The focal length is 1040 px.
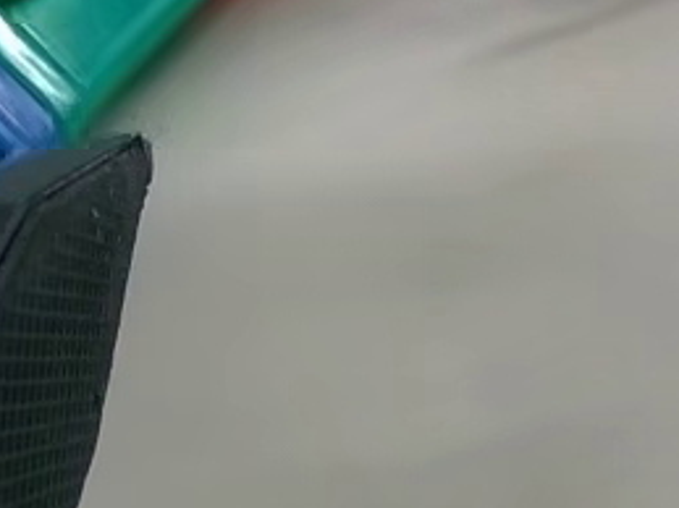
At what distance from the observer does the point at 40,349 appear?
7.7 centimetres

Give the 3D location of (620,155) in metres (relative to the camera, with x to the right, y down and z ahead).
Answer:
(0.070, -0.025, 0.253)

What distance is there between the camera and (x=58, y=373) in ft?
0.266

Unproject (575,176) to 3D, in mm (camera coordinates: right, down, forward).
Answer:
(57, -19, 248)

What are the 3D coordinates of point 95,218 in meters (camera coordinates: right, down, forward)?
(-0.020, -0.003, 0.089)

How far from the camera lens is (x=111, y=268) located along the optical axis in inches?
3.70

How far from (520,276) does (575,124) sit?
0.064m

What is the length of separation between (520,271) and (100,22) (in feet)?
0.376

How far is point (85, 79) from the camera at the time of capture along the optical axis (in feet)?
0.760

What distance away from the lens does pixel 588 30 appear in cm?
30.7

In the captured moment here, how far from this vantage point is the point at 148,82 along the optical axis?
30.1 centimetres

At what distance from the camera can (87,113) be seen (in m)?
0.231

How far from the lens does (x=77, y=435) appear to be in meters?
0.086

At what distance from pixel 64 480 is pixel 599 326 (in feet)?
0.471

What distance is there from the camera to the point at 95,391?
0.298ft
